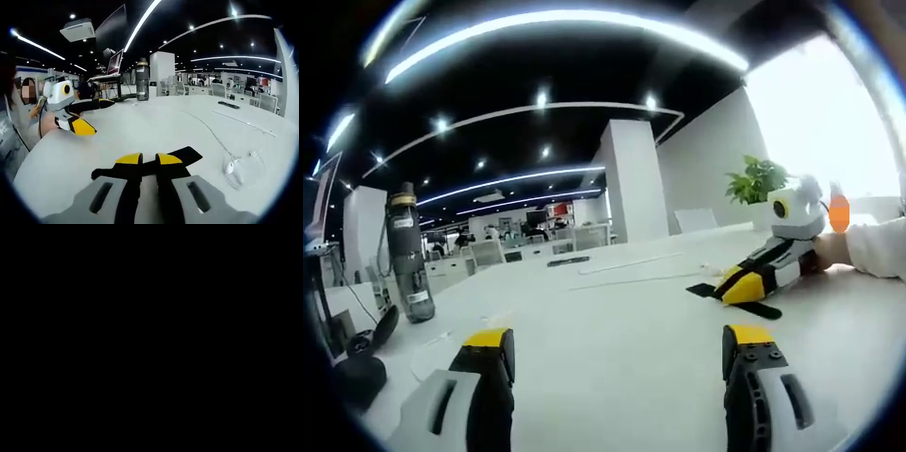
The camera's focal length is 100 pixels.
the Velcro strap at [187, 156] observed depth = 0.13 m
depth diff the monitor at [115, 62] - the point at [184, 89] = -2.24 m
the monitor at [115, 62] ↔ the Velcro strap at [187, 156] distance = 0.96 m
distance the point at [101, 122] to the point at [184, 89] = 3.19 m
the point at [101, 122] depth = 0.26 m
